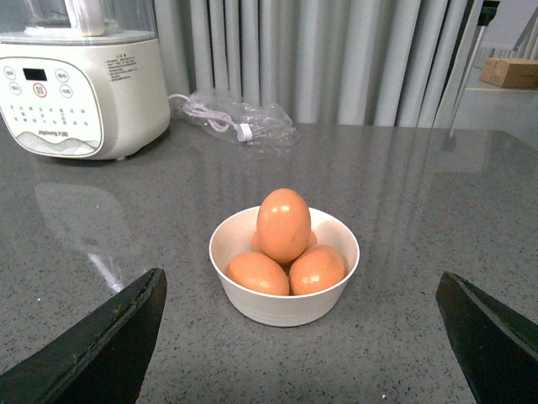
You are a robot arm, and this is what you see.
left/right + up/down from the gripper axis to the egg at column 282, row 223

0.001 meters to the right, 0.066 meters down

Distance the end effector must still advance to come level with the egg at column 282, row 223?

0.134 meters

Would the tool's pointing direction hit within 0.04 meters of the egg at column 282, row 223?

no

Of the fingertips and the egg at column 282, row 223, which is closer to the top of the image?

the egg at column 282, row 223

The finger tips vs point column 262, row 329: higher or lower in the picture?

higher

